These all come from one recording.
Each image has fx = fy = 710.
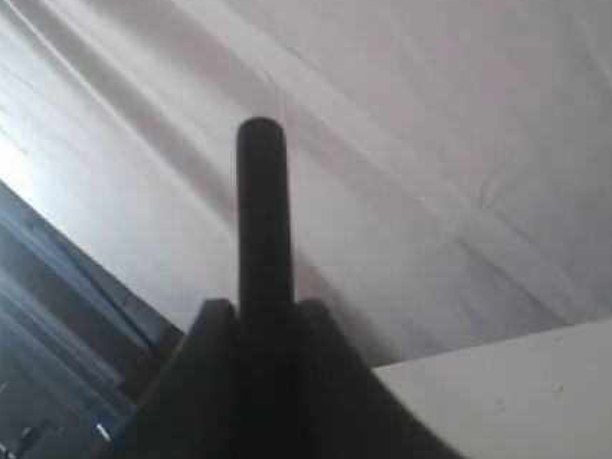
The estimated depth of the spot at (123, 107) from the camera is 3.3 feet.
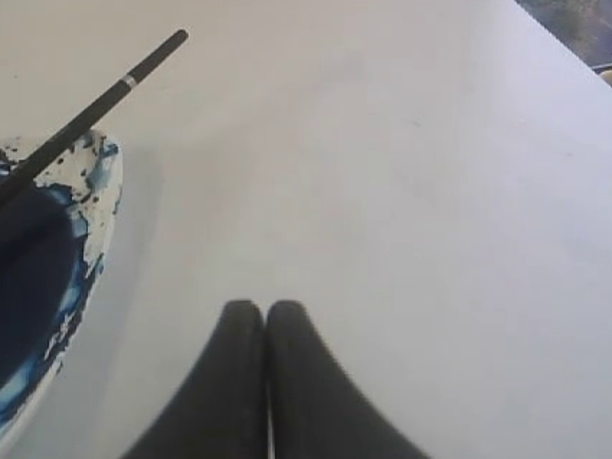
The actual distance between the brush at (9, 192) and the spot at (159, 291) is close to 0.4 feet.
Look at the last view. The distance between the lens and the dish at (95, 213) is 1.2 feet.
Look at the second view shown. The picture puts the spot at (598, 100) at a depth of 1.4 feet.
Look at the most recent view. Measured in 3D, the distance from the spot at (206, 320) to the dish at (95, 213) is 0.3 feet.
